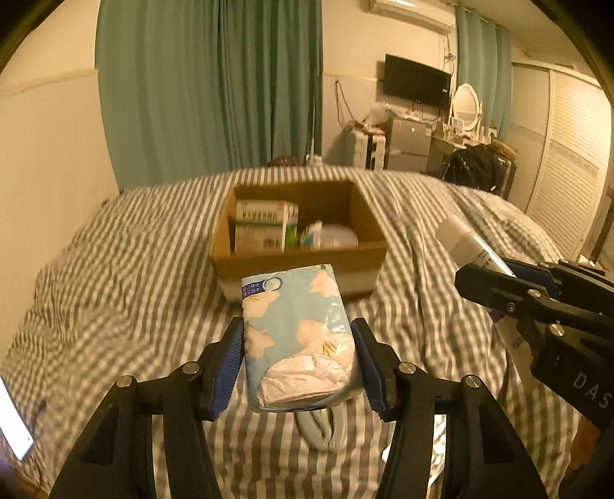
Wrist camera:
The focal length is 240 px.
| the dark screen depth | 151 cm |
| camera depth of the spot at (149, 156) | 87 cm |
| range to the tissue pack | 10 cm |
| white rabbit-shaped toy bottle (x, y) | Not in view |
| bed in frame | 1 |
